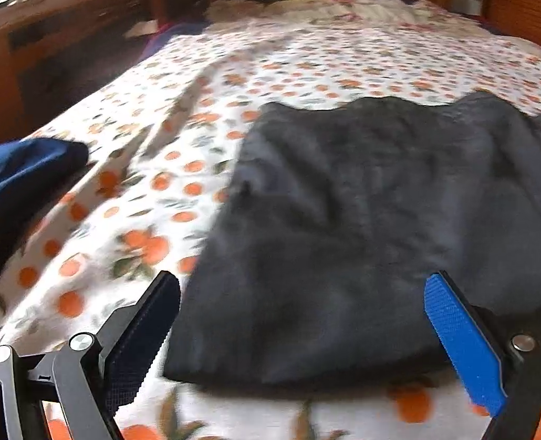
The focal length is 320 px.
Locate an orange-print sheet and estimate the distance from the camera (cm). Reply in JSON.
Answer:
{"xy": [179, 211], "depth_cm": 28.0}

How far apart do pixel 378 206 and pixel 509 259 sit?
0.318 feet

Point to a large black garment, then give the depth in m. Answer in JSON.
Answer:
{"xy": [388, 215], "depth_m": 0.206}

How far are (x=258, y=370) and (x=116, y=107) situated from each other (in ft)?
1.741

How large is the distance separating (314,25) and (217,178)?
979 mm

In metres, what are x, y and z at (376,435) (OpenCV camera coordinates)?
(0.046, 0.103, 0.122)

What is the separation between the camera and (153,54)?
35.25 inches

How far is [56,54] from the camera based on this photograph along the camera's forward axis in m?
0.971

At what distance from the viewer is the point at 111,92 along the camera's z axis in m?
0.584

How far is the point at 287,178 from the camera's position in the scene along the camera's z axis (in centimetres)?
23.6

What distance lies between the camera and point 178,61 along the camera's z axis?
29.75 inches

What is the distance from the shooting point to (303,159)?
26.1 cm

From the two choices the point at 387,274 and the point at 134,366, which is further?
the point at 387,274

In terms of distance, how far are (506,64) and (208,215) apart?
901mm

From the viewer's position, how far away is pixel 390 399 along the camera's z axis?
0.135m

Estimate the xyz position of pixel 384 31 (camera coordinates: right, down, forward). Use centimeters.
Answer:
(37.2, -62.1, 89.1)

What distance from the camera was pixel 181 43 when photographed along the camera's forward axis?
92.3 cm

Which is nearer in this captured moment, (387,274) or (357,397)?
(357,397)

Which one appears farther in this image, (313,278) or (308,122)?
(308,122)
